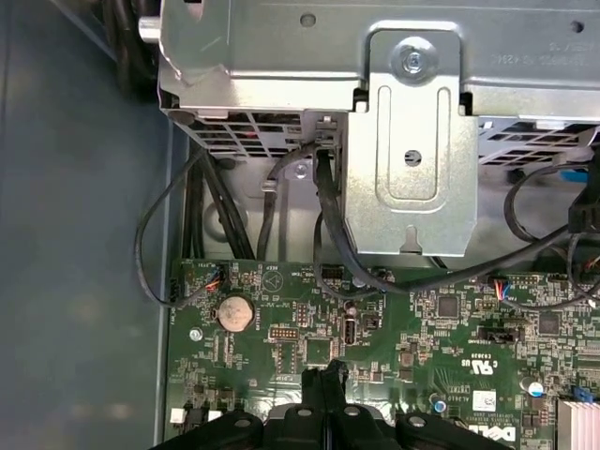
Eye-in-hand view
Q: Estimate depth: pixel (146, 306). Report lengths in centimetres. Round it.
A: 19 centimetres.
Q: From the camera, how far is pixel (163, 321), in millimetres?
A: 214 millimetres.
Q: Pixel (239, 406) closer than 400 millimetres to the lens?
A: Yes.
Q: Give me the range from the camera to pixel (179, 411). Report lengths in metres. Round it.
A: 0.20 metres.
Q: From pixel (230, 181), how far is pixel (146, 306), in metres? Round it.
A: 0.09 metres.
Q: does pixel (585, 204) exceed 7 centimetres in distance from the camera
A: Yes.
